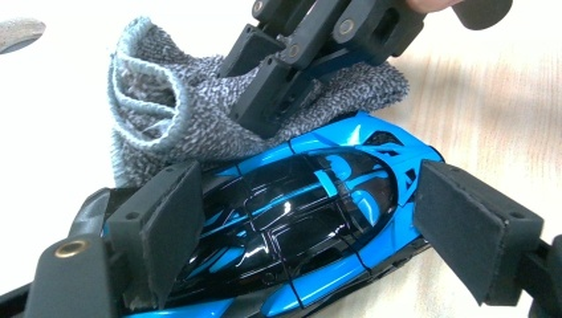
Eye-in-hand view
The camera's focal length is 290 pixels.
> Which is farther out, the cloth at pixel (179, 125) or the spot at (455, 60)?
(a) the spot at (455, 60)
(b) the cloth at pixel (179, 125)
a
> Estimate how far from the lens the spot at (469, 180) is.
(a) 7.4 centimeters
(b) 16.1 centimeters
a
> is the spot at (398, 170) further away than 20 centimeters from cam
(a) No
(b) Yes
a
> camera to the spot at (73, 54) distance pls
(a) 28.7 centimeters
(b) 57.9 centimeters
(c) 20.2 centimeters
(d) 40.7 centimeters
c
> Tell which is farther away: the spot at (471, 204) or the spot at (84, 80).
(a) the spot at (84, 80)
(b) the spot at (471, 204)
a
> What's the distance from my viewpoint to the spot at (143, 216)?
(a) 11.9 centimeters
(b) 6.0 centimeters
(c) 45.9 centimeters
(d) 23.3 centimeters
b
